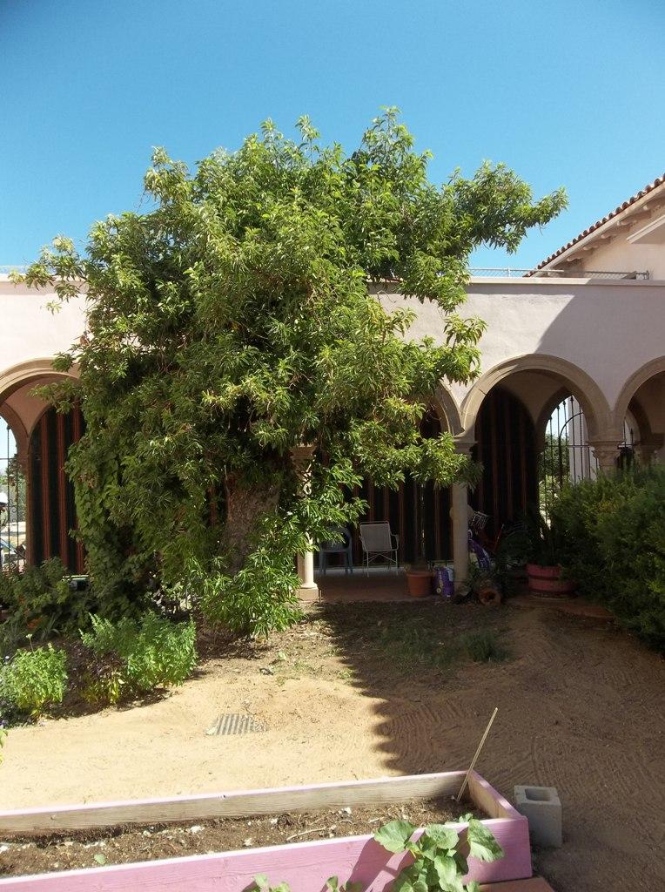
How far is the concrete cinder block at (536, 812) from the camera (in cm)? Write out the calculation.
Edges: (538, 785), (539, 846)
Real span ≈ 29.5 cm
Span in the image = sqrt((539 - 538)^2 + (846 - 785)^2) = 61 px
Focal length ≈ 700 px
Distance = focal length * real span / span in the image = 700 * 29.5 / 61 = 338.5 cm
